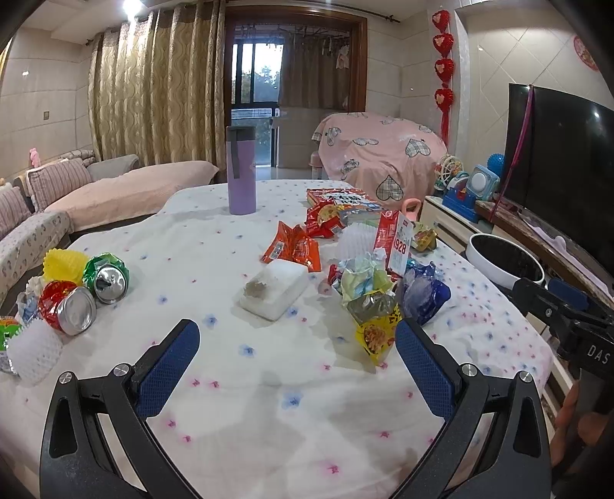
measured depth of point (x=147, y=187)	4.2 ft
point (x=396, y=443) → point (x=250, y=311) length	0.7 ft
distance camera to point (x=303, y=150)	11.5 ft
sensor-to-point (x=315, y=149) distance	11.5 ft
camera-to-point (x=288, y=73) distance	9.4 ft
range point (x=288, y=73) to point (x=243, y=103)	2.9 ft
